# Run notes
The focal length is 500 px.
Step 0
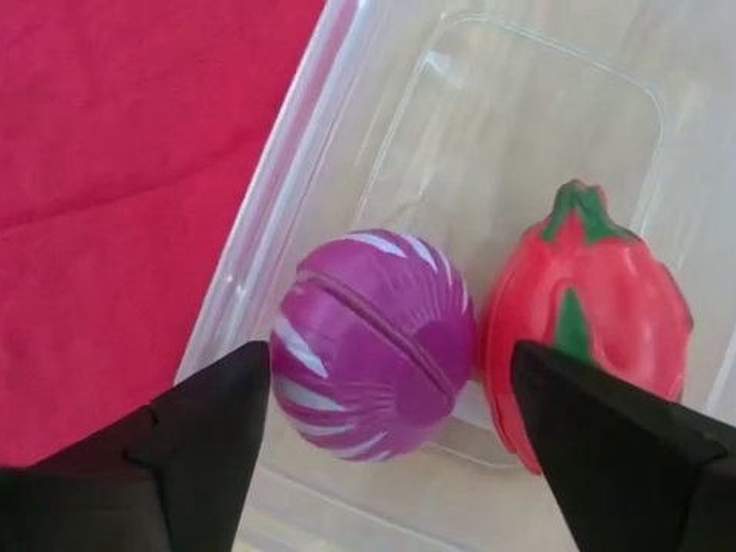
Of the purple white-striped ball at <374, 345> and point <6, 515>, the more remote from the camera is the purple white-striped ball at <374, 345>.
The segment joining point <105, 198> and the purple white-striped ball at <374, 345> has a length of 3.8 in.
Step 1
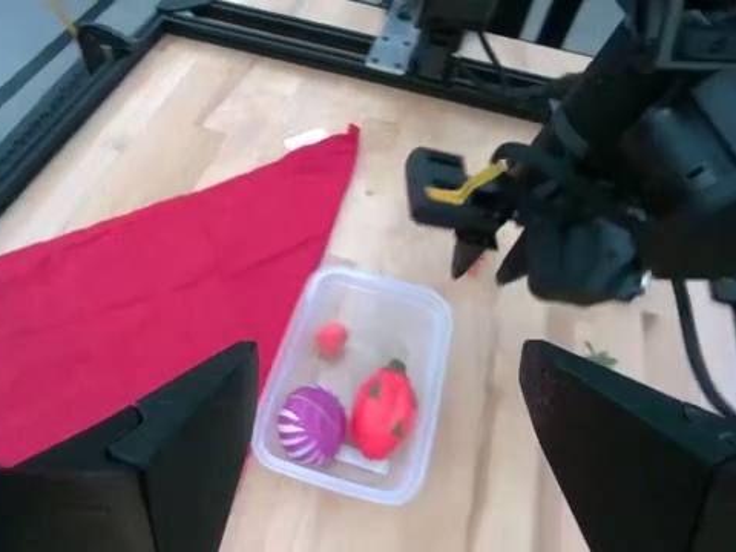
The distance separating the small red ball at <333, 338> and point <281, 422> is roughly 3.7 in.
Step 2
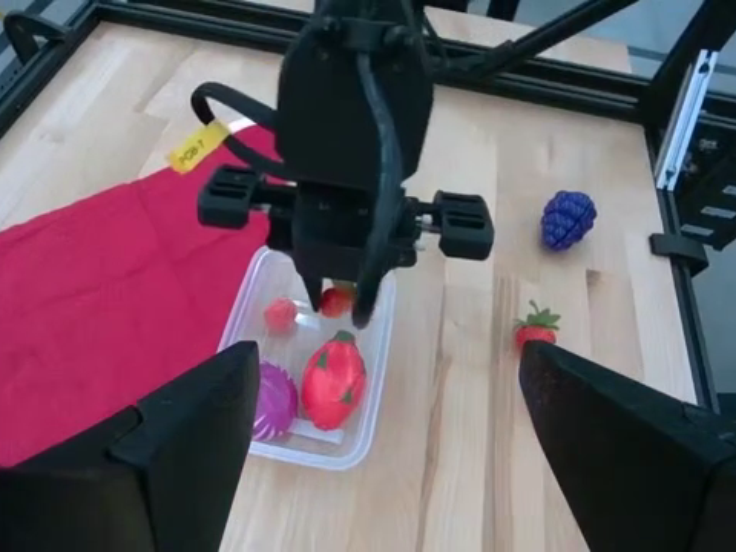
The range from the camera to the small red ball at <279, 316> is 16.5 in.
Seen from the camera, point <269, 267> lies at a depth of 18.3 in.
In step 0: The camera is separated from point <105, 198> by 5.7 in.
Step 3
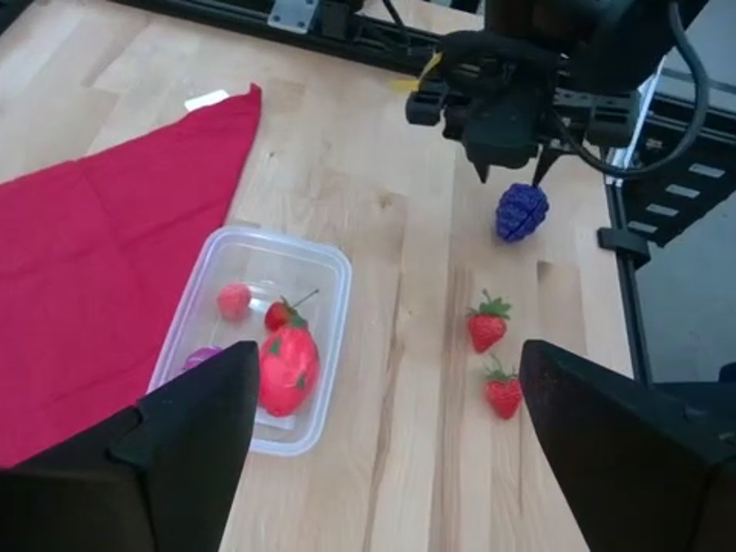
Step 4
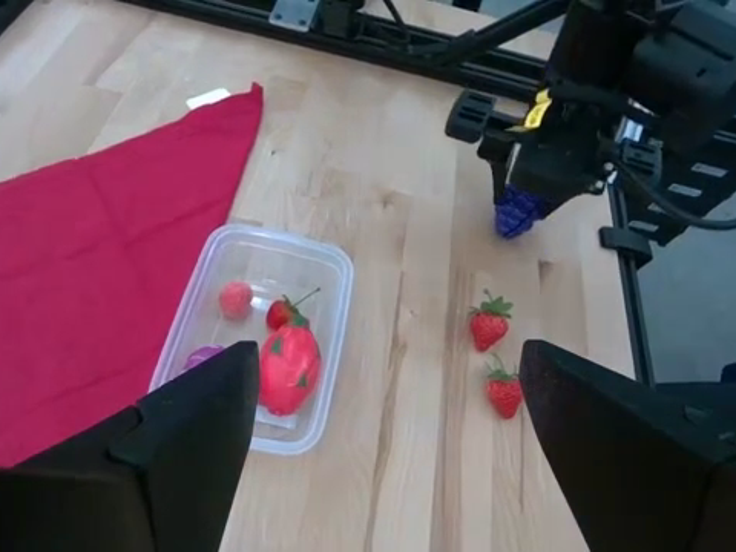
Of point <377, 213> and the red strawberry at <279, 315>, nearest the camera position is the red strawberry at <279, 315>.
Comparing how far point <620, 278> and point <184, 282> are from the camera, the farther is point <620, 278>.
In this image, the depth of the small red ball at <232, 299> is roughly 15.9 in.
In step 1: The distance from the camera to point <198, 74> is 24.4 in.
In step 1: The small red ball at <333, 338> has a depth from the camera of 16.6 in.
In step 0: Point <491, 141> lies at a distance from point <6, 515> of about 5.9 in.
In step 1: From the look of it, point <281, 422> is 13.8 in from the camera.
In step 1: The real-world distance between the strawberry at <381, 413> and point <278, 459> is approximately 3.1 in.
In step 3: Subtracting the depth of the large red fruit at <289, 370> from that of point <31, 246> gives 2.2 in.
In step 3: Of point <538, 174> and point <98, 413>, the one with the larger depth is point <538, 174>.
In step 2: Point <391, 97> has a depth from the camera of 7.4 in.
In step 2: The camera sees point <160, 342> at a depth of 16.1 in.
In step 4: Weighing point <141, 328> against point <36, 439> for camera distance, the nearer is point <36, 439>.
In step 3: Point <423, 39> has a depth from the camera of 25.9 in.
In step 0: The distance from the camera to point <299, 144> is 5.9 in.
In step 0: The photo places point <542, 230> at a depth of 4.7 in.
